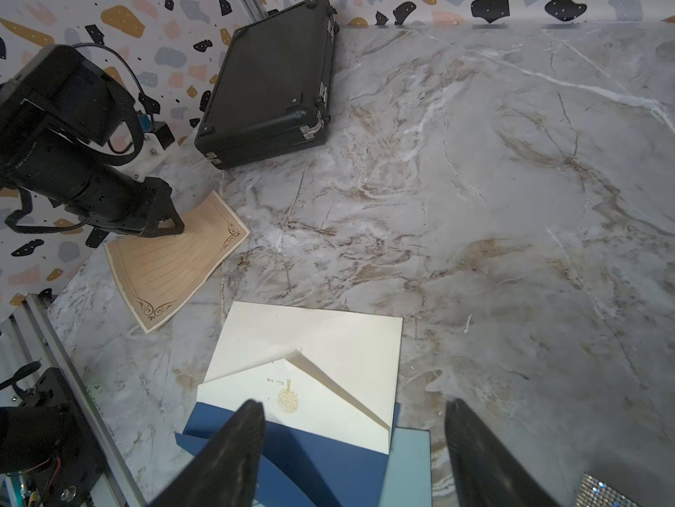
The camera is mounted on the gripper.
the point at (266, 436) camera distance:
286 mm
the point at (662, 28) camera distance:
300 mm
the point at (181, 294) camera distance:
414 mm
the point at (505, 402) camera distance:
223 mm
the point at (581, 437) camera distance:
196 mm
the point at (589, 29) camera distance:
339 mm
viewer distance to the point at (299, 435):
274 mm
spatial distance the point at (589, 29) to the point at (266, 436):
587 mm
